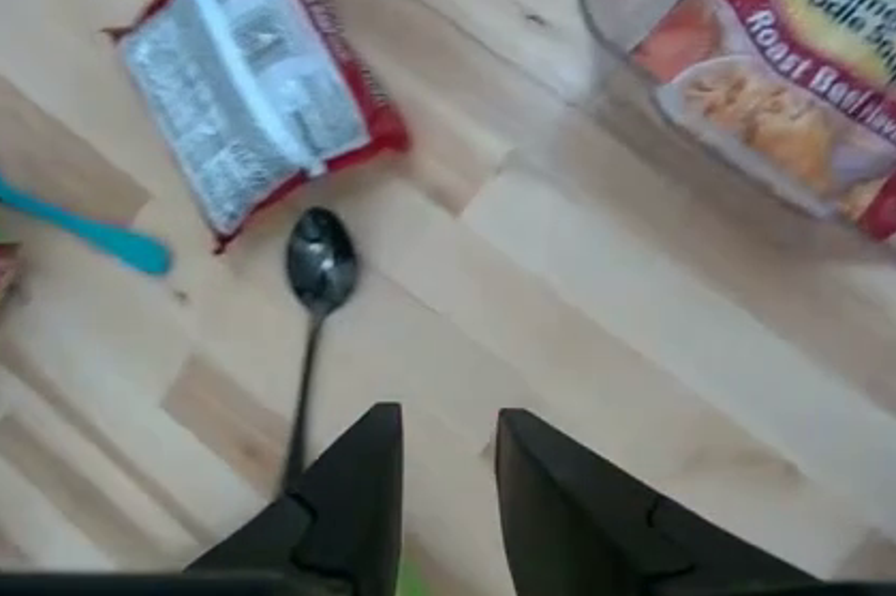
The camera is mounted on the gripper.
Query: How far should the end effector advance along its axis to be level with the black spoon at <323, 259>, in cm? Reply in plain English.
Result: Projected onto the approach axis, the distance from the fingertips to the black spoon at <323, 259> comes to 23.9 cm.
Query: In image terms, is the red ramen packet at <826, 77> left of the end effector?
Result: no
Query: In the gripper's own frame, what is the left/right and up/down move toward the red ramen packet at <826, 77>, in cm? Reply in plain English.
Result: To center the red ramen packet at <826, 77> on the tool axis, the gripper moves 16.0 cm right and 4.9 cm up.
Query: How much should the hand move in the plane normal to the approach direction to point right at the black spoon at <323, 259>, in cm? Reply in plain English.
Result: The in-plane displacement from the gripper axis to the black spoon at <323, 259> amounts to 4.3 cm left and 3.9 cm down.
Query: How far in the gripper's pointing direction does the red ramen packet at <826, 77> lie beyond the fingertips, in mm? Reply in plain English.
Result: The fingertips would draw level with the red ramen packet at <826, 77> after a forward move of 190 mm.
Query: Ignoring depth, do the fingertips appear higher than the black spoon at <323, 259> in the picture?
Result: No.
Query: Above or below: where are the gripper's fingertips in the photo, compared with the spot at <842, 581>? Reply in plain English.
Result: In the photo, the gripper's fingertips are above the spot at <842, 581>.
